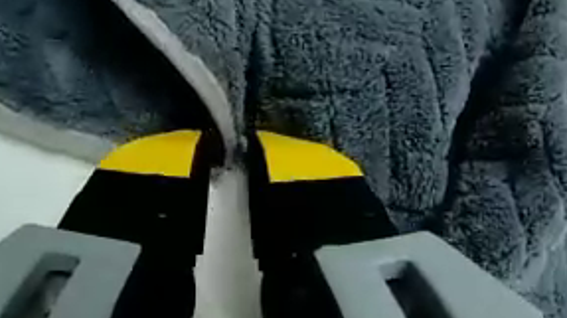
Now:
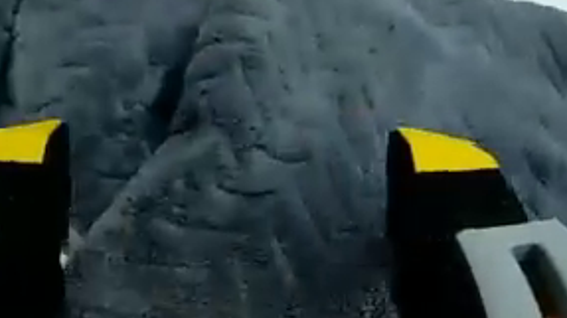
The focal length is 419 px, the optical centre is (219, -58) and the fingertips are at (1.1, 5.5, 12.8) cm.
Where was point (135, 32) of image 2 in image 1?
out of view
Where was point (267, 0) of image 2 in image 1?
out of view
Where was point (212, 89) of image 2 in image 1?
[546, 117]
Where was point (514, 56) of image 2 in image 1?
out of view
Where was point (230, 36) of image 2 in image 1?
[562, 50]
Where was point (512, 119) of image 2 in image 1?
out of view
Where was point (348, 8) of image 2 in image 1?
out of view
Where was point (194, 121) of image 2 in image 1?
[519, 154]
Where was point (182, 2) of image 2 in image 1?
out of view
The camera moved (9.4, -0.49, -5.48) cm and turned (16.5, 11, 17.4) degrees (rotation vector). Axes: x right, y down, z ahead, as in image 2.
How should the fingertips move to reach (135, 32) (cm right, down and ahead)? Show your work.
Same point in image 1: out of view, so can't triangulate
Depth by eye ≈ 17.9 cm
Right of the camera ≈ -3.7 cm
Down from the camera ≈ 4.0 cm
Offset = (right, down, depth) - fingertips = (-3.7, 4.0, 17.9) - (1.1, 5.5, 12.8) = (-4.8, -1.5, 5.1) cm
Between the fingers? no
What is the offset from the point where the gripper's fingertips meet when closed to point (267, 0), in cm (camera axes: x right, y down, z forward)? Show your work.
Same point in image 1: out of view, so can't triangulate
Depth by eye ≈ 18.2 cm
Right of the camera = (x - centre x) × depth / focal length = (267 - 219) × 18.2 / 419 = 2.1 cm
Down from the camera = (y - centre y) × depth / focal length = (0 - (-58)) × 18.2 / 419 = 2.5 cm
Offset = (right, down, depth) - fingertips = (2.1, 2.5, 18.2) - (1.1, 5.5, 12.8) = (1.0, -3.0, 5.4) cm
Between the fingers? no
